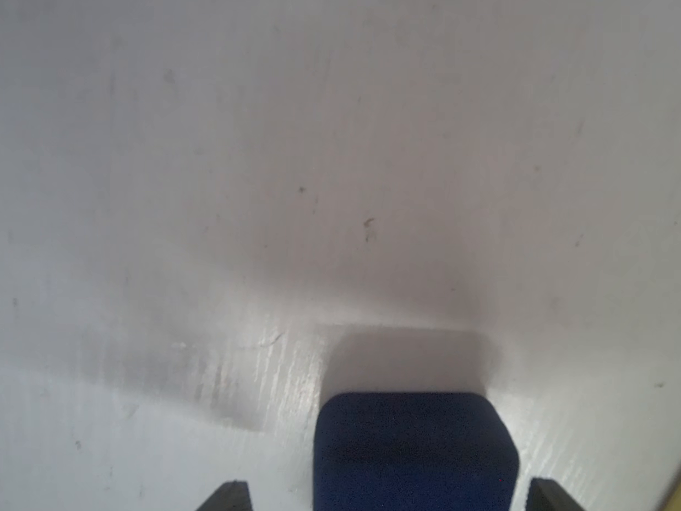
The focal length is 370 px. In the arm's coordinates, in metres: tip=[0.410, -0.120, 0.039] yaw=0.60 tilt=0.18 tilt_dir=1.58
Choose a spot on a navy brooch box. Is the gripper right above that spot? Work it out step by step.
Navy brooch box: pixel (410, 476)
Going straight down, the gripper lands at: (372, 491)
Error right in the picture ≈ 0.008 m
Error up in the picture ≈ 0.012 m
Picture right, in the arm's axes = (cos(yaw), sin(yaw)) = (cos(0.60), sin(0.60)) = (0.825, 0.565)
Picture up, in the arm's axes = (-sin(yaw), cos(yaw)) = (-0.565, 0.825)
Move = error right × picture right + error up × picture up = 0.008 × (0.825, 0.565) + 0.012 × (-0.565, 0.825) = (0.000, 0.014) m
Goal = tip + move = (0.410, -0.120) + (0.000, 0.014) = (0.410, -0.106) m
Distance to move = √(0.000² + 0.014²) = 0.014 m
Lined up (within 0.02 m)? 0.014 < 0.02, so yes
